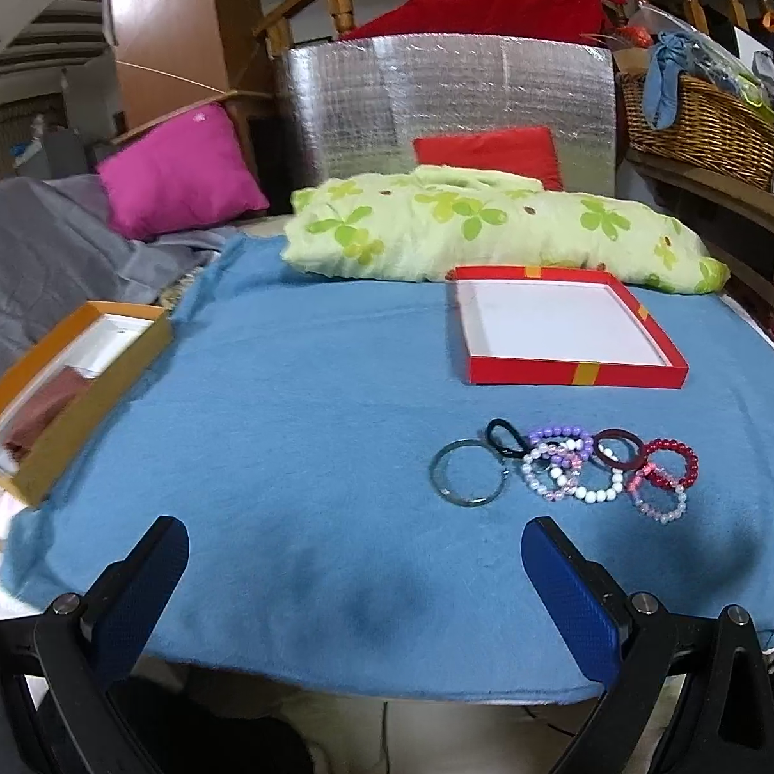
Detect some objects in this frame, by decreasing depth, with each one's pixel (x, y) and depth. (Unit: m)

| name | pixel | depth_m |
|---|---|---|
| red pillow | [529, 151] | 0.849 |
| pink pillow | [190, 171] | 0.749 |
| green floral quilt | [426, 222] | 0.561 |
| red box lid | [516, 324] | 0.457 |
| beaded bracelet | [577, 441] | 0.300 |
| beaded bracelet | [566, 482] | 0.271 |
| dark red bangle | [639, 460] | 0.265 |
| beaded bracelet | [590, 496] | 0.259 |

